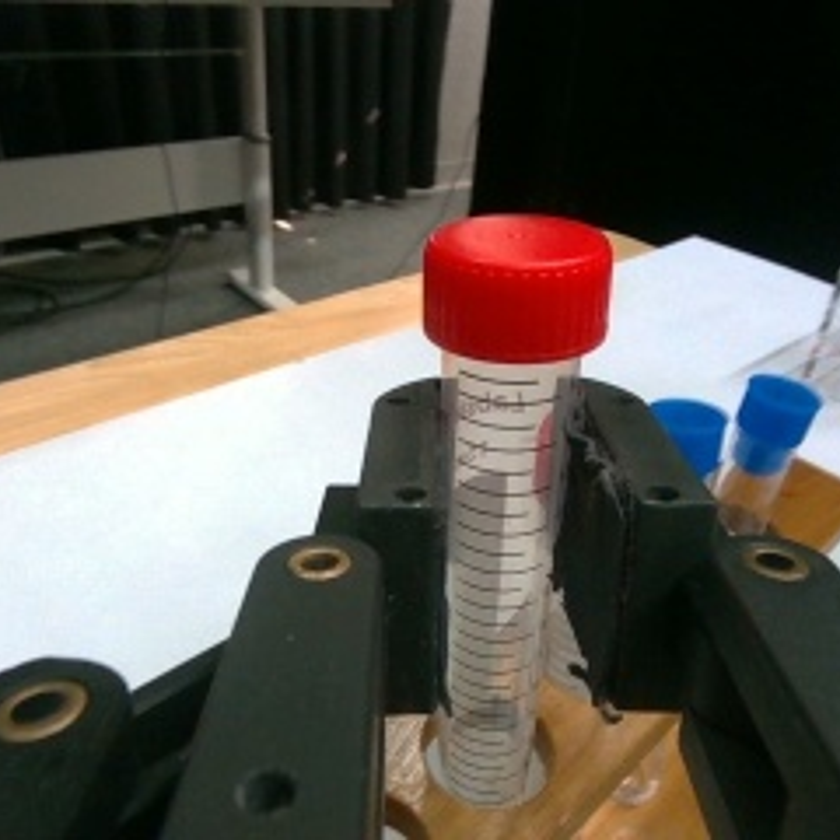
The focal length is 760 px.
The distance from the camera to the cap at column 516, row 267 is 7 centimeters.
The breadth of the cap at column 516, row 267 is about 2 centimeters.
